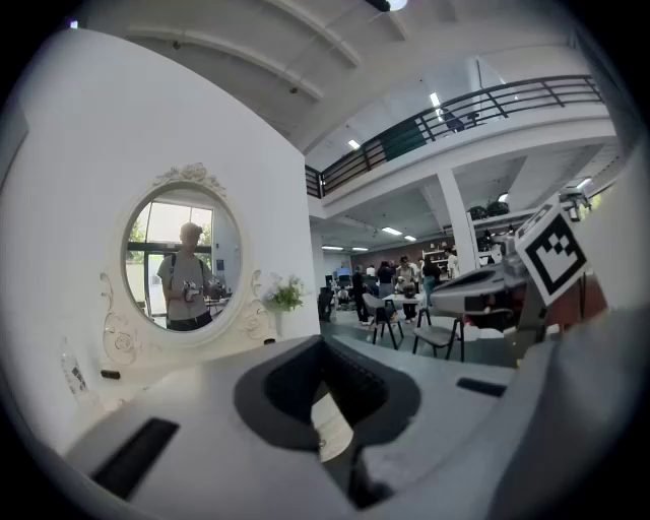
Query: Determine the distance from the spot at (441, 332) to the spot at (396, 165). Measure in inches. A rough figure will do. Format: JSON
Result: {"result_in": 98}
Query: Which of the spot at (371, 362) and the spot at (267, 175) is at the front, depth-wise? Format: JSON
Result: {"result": "spot at (371, 362)"}
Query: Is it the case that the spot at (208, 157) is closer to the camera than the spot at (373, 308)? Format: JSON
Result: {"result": true}
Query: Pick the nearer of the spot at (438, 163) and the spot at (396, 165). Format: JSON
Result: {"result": "spot at (438, 163)"}
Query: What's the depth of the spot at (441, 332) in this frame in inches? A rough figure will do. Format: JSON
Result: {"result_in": 47}
